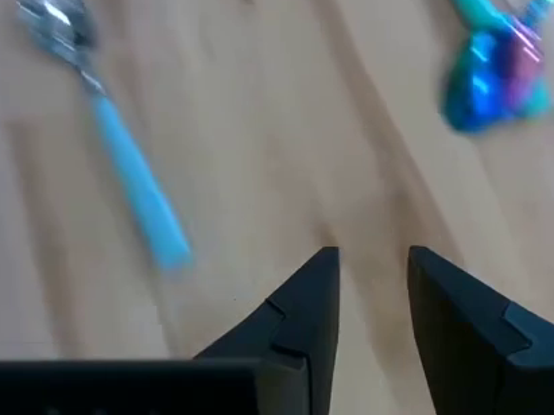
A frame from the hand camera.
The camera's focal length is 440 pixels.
To be in line with the blue handle @ 147,198, the fingertips should slide 0.102 m to the left.
Depth-wise, along the approach, the blue handle @ 147,198 lies in front of the fingers by 0.095 m.
